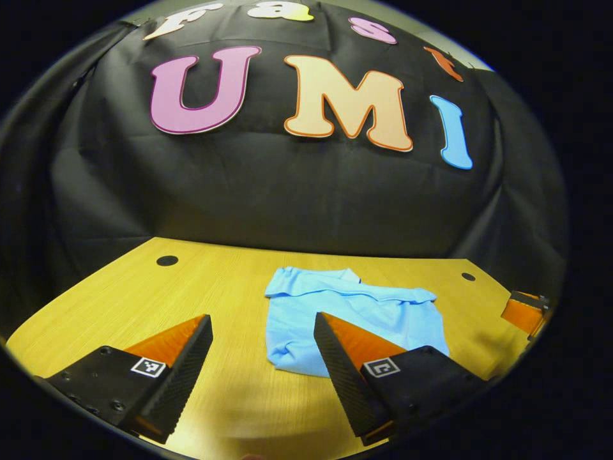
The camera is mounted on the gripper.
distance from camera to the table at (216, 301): 30 centimetres.
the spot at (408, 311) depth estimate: 32 centimetres.
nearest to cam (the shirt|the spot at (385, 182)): The shirt.
